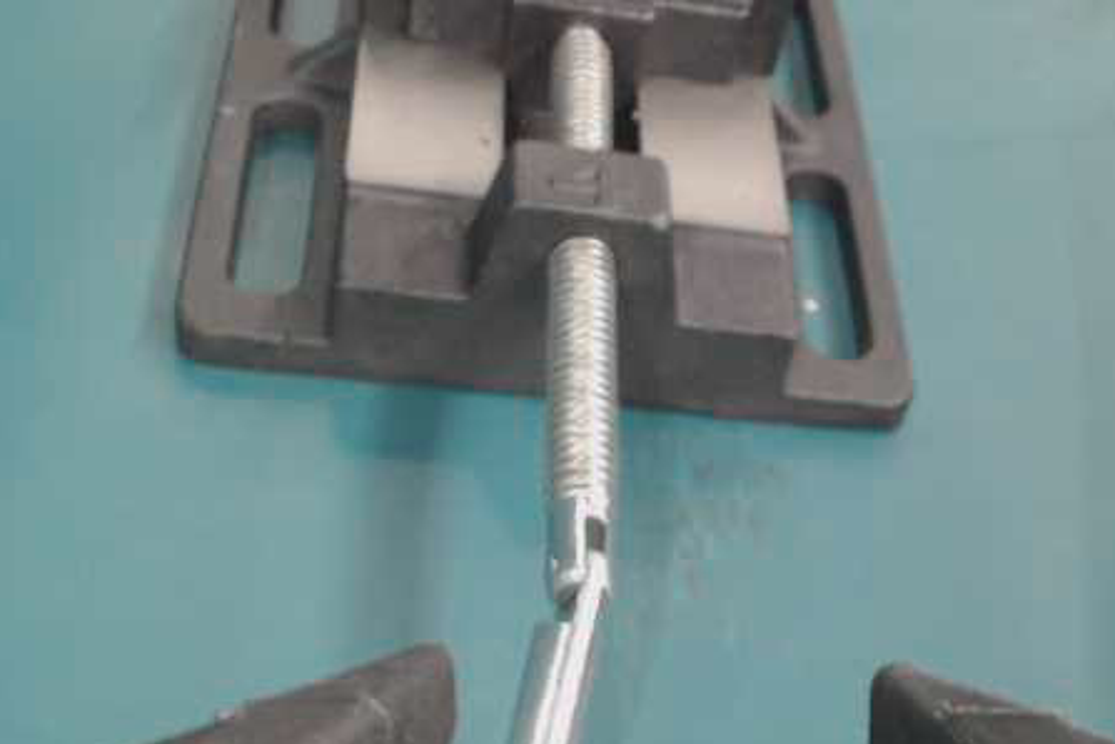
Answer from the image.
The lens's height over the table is 25.8cm.
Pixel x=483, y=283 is 3.2cm above the table.
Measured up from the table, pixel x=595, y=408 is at 4.8cm.
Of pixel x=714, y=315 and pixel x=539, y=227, pixel x=539, y=227 is higher.
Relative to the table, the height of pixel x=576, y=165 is 5.4cm.
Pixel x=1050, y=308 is 0.0cm above the table.
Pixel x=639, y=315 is 2.9cm above the table.
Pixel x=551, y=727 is 3.6cm above the table.
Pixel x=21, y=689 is 0.0cm above the table.
